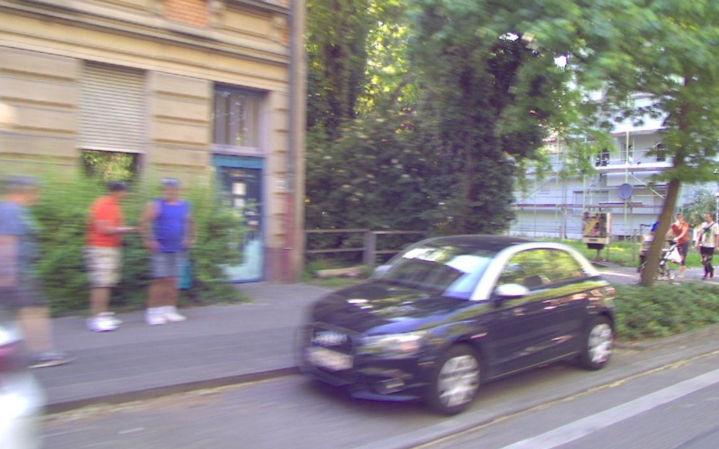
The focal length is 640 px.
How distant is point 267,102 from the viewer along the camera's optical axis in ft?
39.8

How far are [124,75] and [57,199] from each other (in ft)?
9.75

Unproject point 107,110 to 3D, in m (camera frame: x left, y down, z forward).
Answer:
(4.05, -1.76, 10.19)

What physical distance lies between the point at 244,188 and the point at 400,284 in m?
6.42

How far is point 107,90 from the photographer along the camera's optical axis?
10.2 m

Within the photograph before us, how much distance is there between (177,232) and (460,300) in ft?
13.3

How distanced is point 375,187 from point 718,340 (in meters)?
8.29

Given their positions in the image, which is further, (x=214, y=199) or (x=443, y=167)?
(x=443, y=167)

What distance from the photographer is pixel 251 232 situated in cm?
1208

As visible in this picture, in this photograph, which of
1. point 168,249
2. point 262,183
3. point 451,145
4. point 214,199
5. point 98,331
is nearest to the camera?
point 98,331

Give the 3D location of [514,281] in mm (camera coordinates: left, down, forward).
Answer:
(-1402, 499, 5813)

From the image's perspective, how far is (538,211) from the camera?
4305 cm

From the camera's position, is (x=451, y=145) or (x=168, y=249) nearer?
(x=168, y=249)

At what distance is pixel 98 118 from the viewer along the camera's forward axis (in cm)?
1009

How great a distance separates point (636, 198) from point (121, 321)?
33.8 m

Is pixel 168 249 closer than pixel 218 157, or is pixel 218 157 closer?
pixel 168 249

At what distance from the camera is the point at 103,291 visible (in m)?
7.49

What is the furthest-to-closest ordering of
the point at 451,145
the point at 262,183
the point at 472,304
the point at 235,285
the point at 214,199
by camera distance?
1. the point at 451,145
2. the point at 262,183
3. the point at 235,285
4. the point at 214,199
5. the point at 472,304

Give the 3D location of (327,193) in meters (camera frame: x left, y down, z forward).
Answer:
(0.84, -0.76, 16.47)

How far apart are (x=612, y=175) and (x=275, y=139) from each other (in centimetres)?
3081

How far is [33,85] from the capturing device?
922 cm

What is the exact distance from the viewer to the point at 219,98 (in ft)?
37.7

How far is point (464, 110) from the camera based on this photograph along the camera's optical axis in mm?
15142
